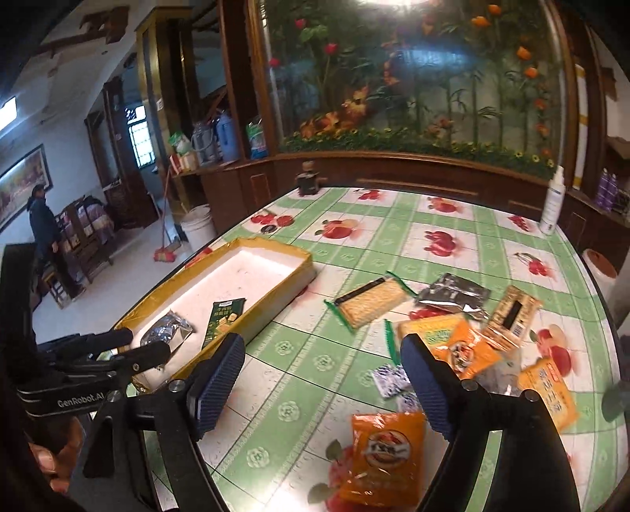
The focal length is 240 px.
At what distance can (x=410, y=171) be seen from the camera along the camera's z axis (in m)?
1.135

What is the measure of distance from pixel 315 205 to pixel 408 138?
887 millimetres

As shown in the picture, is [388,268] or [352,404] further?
[388,268]

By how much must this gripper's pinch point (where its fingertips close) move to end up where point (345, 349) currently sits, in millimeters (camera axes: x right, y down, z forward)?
(26, 52, 136)

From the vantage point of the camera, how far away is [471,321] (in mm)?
252

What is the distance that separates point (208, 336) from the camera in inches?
11.34

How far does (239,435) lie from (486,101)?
151.2 centimetres

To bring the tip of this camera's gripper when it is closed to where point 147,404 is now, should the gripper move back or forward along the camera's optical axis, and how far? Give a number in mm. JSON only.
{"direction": "back", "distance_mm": 70}

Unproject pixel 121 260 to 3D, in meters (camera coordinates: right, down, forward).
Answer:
(-2.478, -0.141, 2.241)

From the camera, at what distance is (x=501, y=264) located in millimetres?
341

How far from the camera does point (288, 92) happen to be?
3.894 feet

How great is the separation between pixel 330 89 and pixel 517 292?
4.433ft

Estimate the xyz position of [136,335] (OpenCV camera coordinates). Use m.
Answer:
(-0.303, 0.104, 0.301)

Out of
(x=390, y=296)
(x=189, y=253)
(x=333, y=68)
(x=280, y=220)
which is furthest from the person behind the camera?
(x=189, y=253)

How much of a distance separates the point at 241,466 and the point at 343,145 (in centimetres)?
141.6

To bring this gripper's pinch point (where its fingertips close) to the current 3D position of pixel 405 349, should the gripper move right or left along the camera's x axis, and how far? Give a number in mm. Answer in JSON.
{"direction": "right", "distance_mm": 39}

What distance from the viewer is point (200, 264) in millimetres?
394

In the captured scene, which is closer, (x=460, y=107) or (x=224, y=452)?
(x=224, y=452)

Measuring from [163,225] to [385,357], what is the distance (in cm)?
251.5

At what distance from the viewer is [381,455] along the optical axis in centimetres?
15.2

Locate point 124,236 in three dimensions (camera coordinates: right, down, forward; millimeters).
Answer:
(-3104, -545, 2857)

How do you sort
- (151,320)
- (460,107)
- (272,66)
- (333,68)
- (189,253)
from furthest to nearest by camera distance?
(189,253), (272,66), (333,68), (460,107), (151,320)

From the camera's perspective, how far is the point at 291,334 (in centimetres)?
29.2

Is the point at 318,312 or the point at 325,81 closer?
the point at 318,312

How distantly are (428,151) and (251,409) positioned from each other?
4.351 ft

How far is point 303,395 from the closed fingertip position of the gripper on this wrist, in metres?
0.133

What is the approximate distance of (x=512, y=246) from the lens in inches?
14.75
